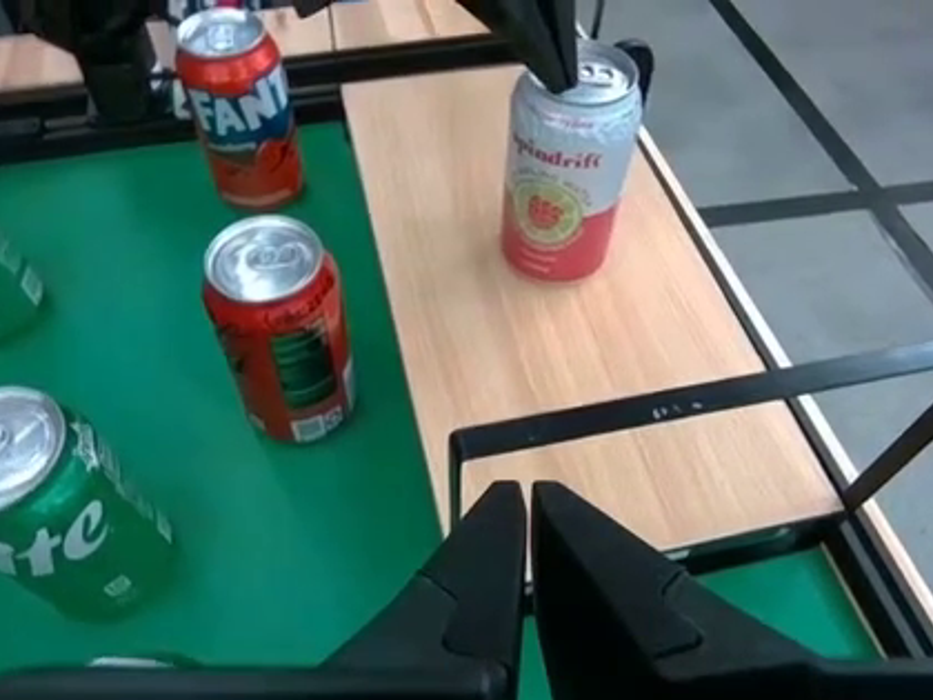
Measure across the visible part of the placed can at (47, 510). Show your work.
True size ≈ 6.5 cm
Endpoints: (5, 575), (95, 437)
Size in pixels = √((95 - 5)² + (575 - 437)²) = 165 px
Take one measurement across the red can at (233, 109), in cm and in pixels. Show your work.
True size ≈ 6.0 cm
Endpoints: (196, 122), (287, 92)
Size in pixels = √((287 - 196)² + (122 - 92)²) = 96 px
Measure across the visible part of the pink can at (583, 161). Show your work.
True size ≈ 6.0 cm
Endpoints: (507, 155), (626, 165)
Size in pixels = √((626 - 507)² + (165 - 155)²) = 119 px
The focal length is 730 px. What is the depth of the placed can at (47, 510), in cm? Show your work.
Depth = focal length × true size / size in pixels = 730 × 6.5 / 165 = 28.8 cm
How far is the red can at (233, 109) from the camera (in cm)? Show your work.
Depth = focal length × true size / size in pixels = 730 × 6.0 / 96 = 45.6 cm
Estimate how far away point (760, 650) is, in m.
0.06
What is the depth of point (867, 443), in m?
1.36
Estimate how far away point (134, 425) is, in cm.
42.0
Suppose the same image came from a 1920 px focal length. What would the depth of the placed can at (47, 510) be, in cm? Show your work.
Depth = focal length × true size / size in pixels = 1920 × 6.5 / 165 = 75.6 cm
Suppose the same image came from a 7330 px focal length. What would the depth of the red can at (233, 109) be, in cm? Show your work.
Depth = focal length × true size / size in pixels = 7330 × 6.0 / 96 = 458.1 cm
